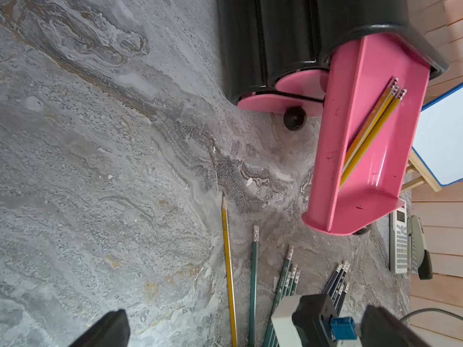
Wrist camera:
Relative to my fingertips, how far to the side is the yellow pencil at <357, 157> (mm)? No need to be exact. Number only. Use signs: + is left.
-115
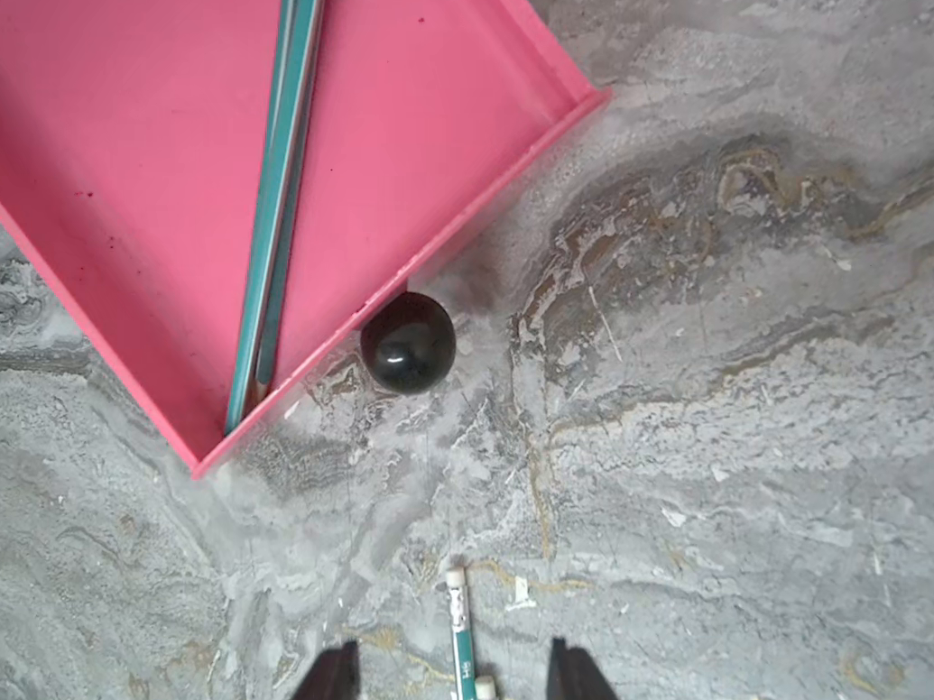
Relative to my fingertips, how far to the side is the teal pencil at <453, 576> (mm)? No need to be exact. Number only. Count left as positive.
+3
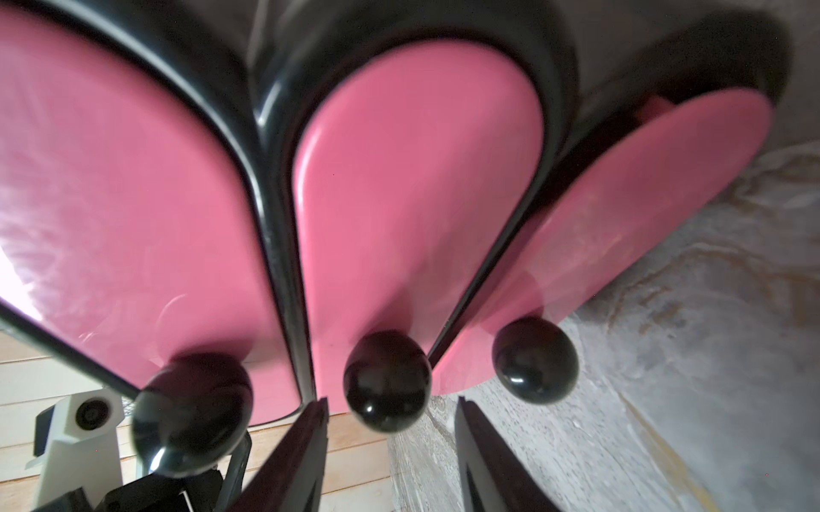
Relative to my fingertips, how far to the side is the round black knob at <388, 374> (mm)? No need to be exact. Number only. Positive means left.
+2
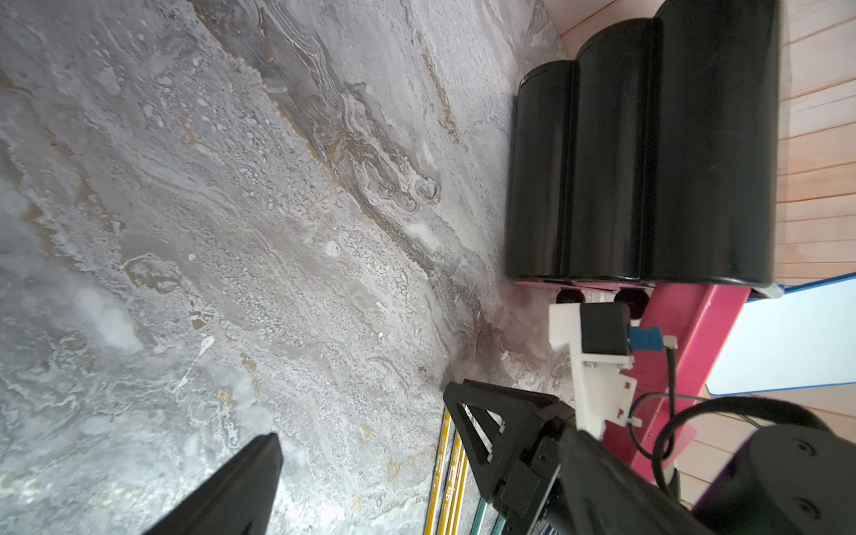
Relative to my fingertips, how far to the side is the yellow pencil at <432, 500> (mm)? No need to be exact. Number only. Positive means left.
-11
